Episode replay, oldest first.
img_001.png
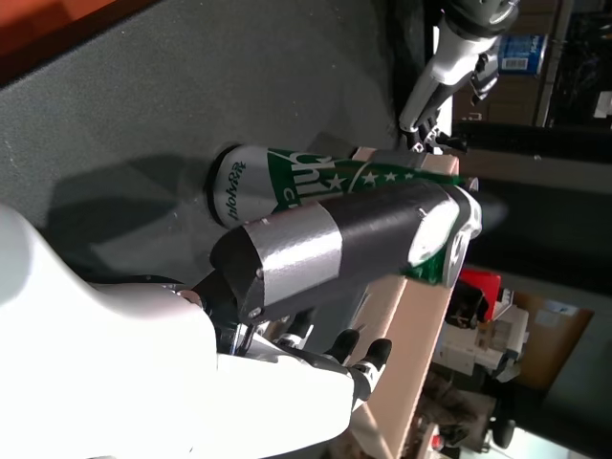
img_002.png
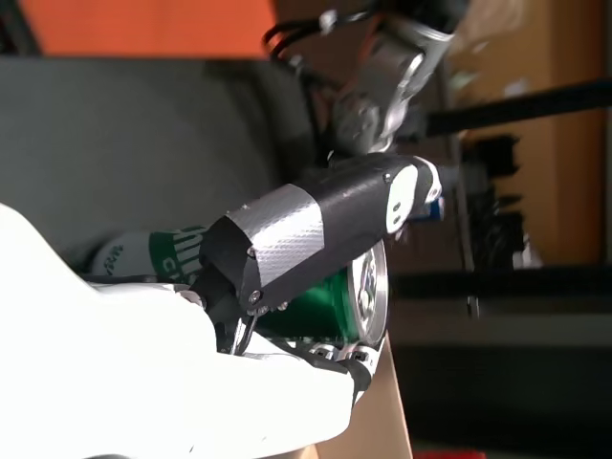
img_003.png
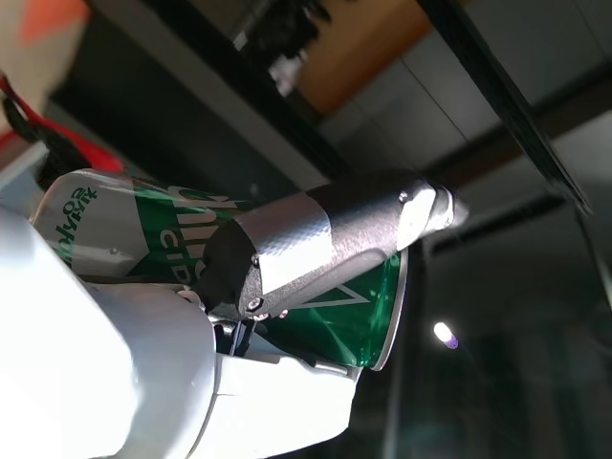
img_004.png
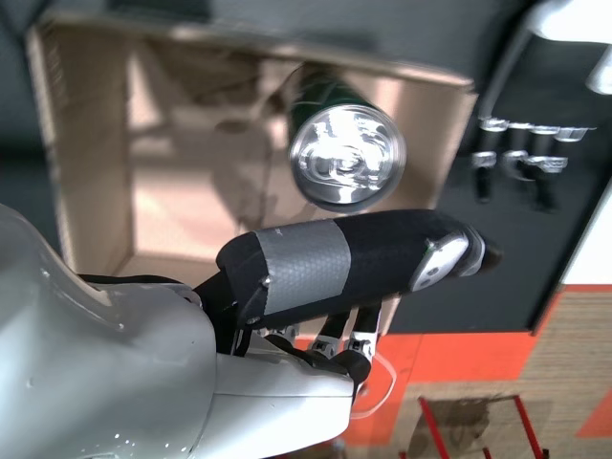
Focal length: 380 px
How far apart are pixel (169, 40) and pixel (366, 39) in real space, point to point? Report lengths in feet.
About 0.5 ft
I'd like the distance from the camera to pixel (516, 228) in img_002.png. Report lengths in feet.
About 8.7 ft
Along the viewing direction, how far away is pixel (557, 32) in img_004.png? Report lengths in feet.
About 0.8 ft
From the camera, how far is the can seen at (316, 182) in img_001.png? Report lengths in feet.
About 0.6 ft
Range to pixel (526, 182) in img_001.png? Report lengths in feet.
About 8.0 ft
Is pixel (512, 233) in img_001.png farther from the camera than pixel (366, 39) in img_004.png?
Yes
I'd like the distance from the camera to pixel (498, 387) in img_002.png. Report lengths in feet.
About 8.0 ft
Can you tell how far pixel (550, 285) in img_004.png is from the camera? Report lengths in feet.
About 1.3 ft
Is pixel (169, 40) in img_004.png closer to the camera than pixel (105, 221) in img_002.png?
No
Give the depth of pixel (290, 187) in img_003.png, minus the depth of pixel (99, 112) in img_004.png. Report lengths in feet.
9.0 ft
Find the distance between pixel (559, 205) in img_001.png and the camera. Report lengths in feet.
About 7.9 ft
